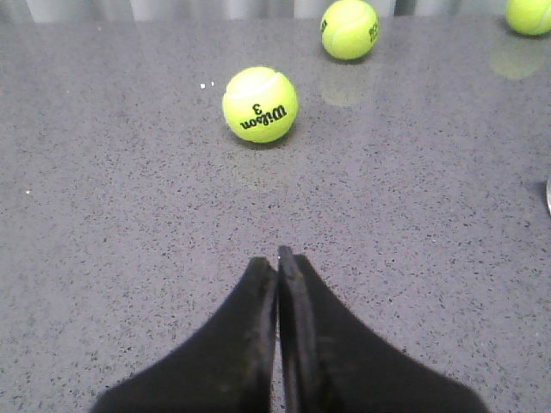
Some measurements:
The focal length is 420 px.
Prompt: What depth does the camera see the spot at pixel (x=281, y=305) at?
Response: 107 millimetres

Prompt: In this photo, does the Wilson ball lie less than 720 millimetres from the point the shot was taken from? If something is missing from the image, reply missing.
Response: Yes

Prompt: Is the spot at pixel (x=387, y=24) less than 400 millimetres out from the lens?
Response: No

